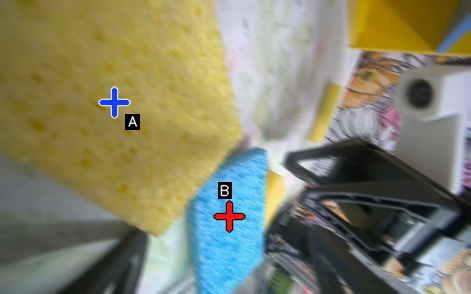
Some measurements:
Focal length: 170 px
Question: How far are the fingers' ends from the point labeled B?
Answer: 3.8 cm

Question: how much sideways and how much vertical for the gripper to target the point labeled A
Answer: left by 3.4 cm, up by 7.5 cm

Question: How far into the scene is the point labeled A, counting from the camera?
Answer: 5.0 cm

